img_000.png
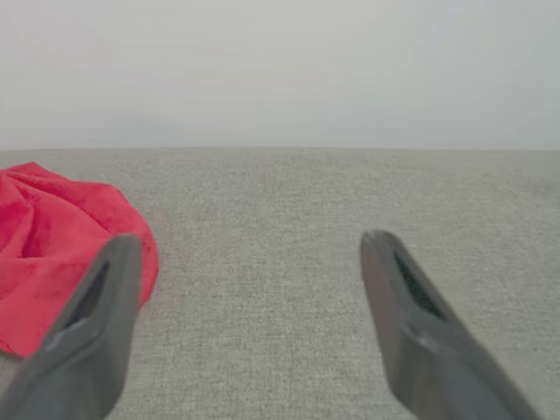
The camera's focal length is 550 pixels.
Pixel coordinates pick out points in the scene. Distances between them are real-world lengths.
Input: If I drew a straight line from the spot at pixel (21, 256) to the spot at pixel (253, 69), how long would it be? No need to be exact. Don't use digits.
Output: Forty-two centimetres.
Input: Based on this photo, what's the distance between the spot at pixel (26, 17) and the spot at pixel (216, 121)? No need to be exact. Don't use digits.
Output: Twenty-five centimetres.
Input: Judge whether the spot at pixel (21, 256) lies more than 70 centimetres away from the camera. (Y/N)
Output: N.
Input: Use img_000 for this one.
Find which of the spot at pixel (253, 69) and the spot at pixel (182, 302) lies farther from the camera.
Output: The spot at pixel (253, 69).
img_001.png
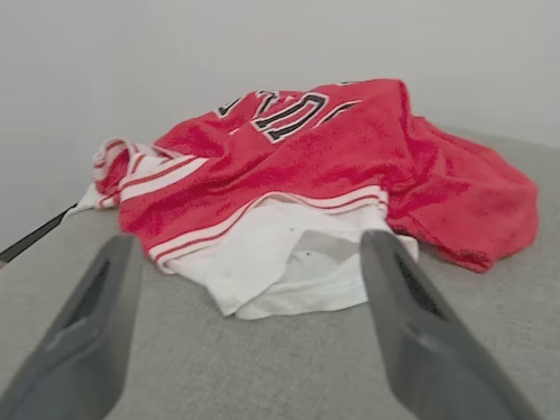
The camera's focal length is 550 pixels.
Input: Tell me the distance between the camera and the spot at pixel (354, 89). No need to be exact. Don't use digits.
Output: Forty-four centimetres.
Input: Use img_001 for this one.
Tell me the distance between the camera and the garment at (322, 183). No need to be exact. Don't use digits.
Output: Forty centimetres.
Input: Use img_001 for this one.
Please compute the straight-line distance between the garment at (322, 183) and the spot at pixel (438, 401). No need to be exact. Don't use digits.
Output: Thirty-three centimetres.
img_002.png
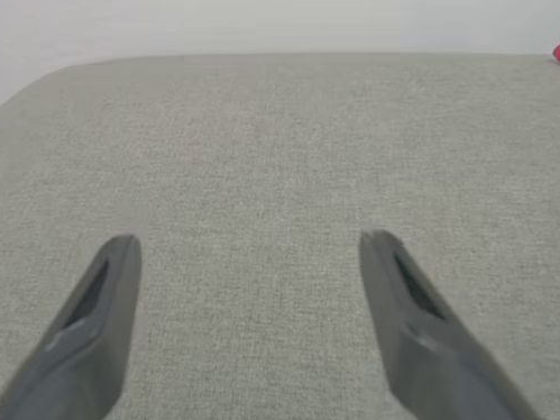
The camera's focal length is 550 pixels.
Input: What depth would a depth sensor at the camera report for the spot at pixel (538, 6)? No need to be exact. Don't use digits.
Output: Sixty-seven centimetres.
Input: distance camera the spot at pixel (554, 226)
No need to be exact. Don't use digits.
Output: Thirty centimetres.
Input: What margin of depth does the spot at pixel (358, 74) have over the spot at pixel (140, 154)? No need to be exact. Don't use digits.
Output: Nine centimetres.
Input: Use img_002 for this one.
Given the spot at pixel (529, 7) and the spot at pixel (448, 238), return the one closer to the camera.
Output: The spot at pixel (448, 238).
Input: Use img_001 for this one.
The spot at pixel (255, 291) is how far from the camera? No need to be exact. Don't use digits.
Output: Thirty-one centimetres.
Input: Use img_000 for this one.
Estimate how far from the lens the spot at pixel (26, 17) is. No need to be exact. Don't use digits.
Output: Sixty centimetres.
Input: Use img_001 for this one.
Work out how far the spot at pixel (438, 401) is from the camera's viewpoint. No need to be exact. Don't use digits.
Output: Eight centimetres.
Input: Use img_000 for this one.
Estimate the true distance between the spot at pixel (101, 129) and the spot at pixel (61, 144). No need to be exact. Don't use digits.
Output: Six centimetres.
